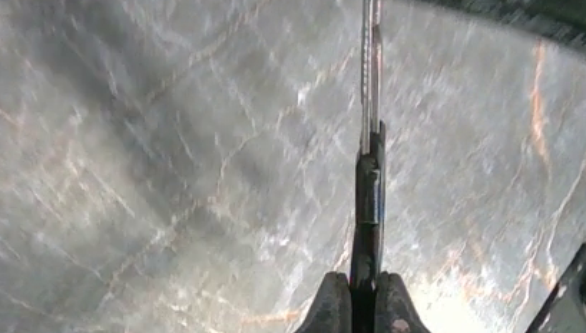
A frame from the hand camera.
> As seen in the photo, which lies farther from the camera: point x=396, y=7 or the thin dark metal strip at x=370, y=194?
point x=396, y=7
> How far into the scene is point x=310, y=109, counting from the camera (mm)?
about 220 mm
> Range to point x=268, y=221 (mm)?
about 210 mm
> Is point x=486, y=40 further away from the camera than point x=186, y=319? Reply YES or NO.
YES
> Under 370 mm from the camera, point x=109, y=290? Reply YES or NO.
YES
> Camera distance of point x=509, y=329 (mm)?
about 277 mm
